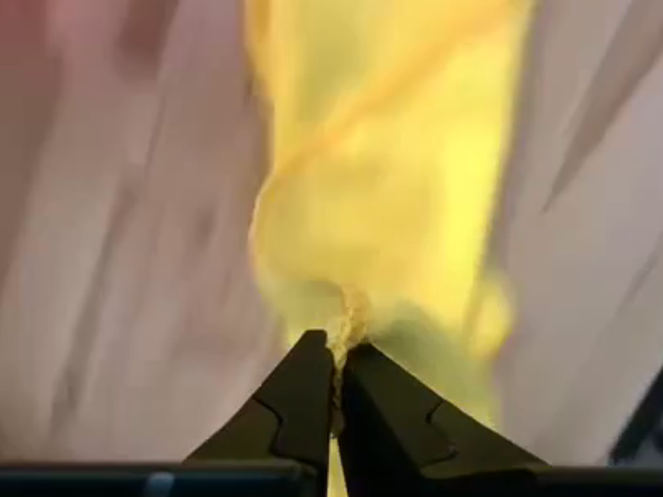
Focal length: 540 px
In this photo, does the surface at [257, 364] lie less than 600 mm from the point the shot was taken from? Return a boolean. True
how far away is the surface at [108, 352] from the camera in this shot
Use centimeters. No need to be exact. 25 cm.
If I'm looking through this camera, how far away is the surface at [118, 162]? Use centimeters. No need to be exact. 22 cm.
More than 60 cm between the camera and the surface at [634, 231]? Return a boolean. False
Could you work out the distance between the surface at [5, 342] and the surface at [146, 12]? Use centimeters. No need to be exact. 16 cm.
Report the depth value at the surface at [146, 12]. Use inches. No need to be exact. 8 in.
